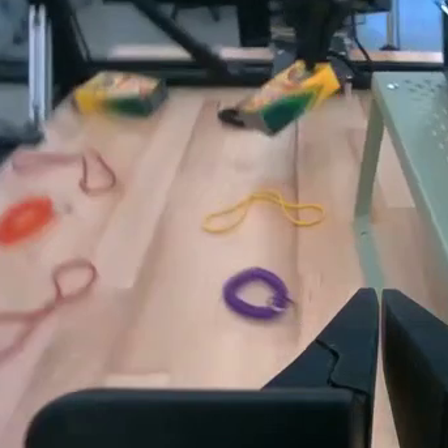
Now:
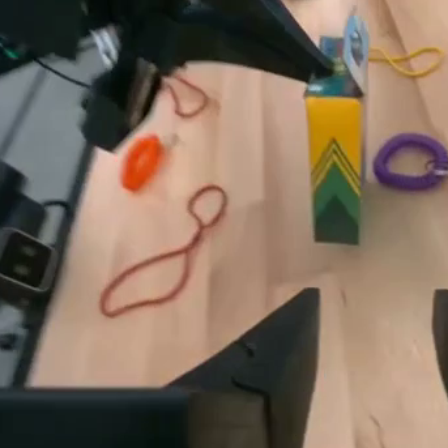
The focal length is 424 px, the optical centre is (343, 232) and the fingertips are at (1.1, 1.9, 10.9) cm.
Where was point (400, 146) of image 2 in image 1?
[251, 278]
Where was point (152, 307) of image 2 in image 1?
out of view
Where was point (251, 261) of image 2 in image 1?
[95, 344]
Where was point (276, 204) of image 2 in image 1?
[141, 297]
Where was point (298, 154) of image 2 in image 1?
[178, 258]
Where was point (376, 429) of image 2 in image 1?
out of view
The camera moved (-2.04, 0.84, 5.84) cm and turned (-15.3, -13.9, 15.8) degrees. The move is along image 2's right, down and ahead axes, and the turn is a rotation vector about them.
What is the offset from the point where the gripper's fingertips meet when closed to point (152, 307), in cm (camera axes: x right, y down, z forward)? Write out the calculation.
Same point in image 1: out of view, so can't triangulate
Estimated depth: about 30.9 cm
Right of the camera = (x - centre x) * depth / focal length = (152 - 343) * 30.9 / 424 = -13.9 cm
Down from the camera = (y - centre y) * depth / focal length = (307 - 232) * 30.9 / 424 = 5.5 cm
From the fingertips = (right, down, depth) - fingertips = (-13.9, 5.5, 30.9) - (1.1, 1.9, 10.9) = (-15.0, 3.6, 20.0) cm
Would closing now pinch that exact spot? no
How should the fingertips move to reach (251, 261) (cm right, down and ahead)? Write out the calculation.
Same point in image 1: (95, 344)
Lens distortion: small
Corrected for the turn = (95, 344) rotated by (15.3, 13.9, -15.8) degrees = (244, 266)
Disparity in x = 244 - 251 = -7 px, too small to triangulate
Estimated depth: about 30.2 cm
Right of the camera = (x - centre x) * depth / focal length = (251 - 343) * 30.2 / 424 = -6.6 cm
Down from the camera = (y - centre y) * depth / focal length = (261 - 232) * 30.2 / 424 = 2.1 cm
From the fingertips = (right, down, depth) - fingertips = (-6.6, 2.1, 30.2) - (1.1, 1.9, 10.9) = (-7.7, 0.2, 19.3) cm
Would closing now pinch that exact spot? no
